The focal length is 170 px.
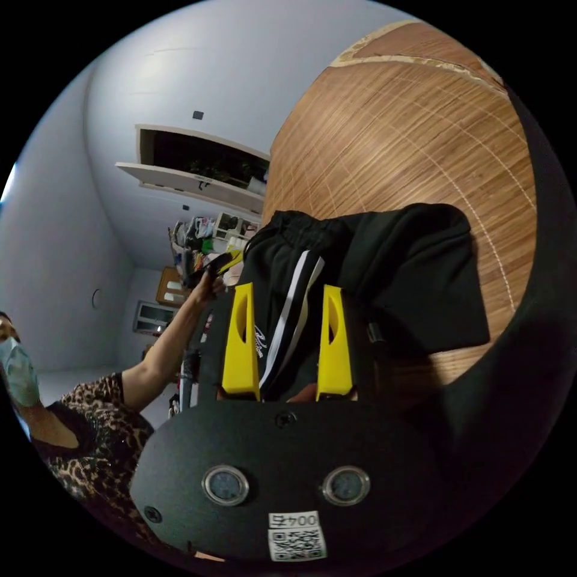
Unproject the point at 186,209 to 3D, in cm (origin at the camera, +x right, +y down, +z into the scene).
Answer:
(-174.9, -137.8, 230.6)

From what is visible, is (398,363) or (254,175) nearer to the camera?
(398,363)

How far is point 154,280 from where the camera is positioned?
4.10m

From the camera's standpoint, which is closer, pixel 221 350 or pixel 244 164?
pixel 221 350

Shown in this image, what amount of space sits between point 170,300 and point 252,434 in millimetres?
5353

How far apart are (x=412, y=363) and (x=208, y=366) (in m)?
0.17

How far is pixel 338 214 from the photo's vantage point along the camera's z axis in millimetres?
265

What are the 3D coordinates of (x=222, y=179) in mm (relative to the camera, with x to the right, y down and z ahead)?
(-1306, -2175, 2681)

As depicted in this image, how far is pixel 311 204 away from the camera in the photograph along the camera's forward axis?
35.5 centimetres

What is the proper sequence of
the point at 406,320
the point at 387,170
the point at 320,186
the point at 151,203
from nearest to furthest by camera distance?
the point at 406,320, the point at 387,170, the point at 320,186, the point at 151,203

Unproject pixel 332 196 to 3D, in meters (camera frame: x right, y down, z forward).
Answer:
(0.083, -0.182, 0.286)

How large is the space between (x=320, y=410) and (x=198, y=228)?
302.3 cm

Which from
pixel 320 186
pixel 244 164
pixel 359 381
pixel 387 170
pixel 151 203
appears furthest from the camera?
pixel 244 164

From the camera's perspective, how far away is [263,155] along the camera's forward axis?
5.164 feet

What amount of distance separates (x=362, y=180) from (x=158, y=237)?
13.397 ft

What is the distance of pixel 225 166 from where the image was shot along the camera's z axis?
2.59 metres

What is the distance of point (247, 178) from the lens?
300.5cm

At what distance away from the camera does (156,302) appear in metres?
4.08

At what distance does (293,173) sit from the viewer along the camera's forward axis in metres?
0.50

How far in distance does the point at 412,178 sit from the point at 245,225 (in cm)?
270.8

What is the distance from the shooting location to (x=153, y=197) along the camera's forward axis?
1919 millimetres

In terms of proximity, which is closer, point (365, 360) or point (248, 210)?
point (365, 360)

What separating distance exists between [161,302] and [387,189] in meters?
5.55
